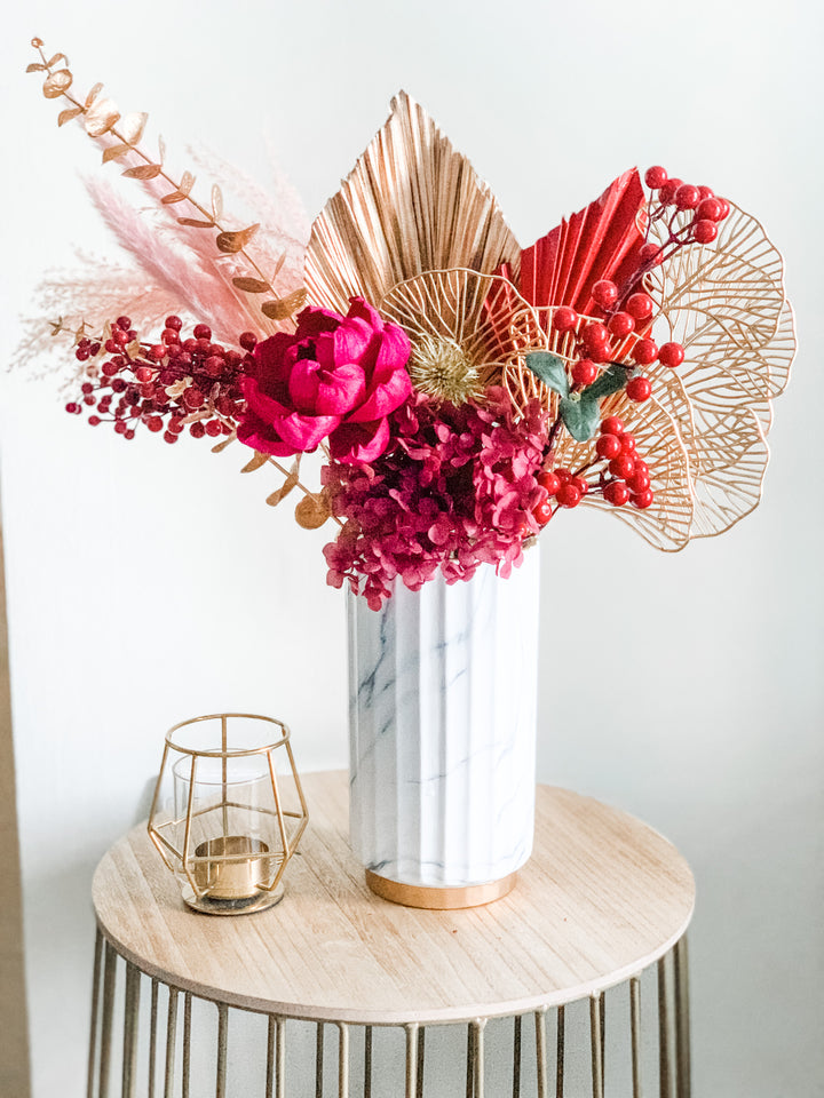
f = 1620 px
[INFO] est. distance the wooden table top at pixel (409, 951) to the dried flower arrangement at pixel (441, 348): 357 millimeters.
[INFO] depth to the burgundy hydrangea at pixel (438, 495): 906 millimeters.
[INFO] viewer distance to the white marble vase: 977 millimeters.
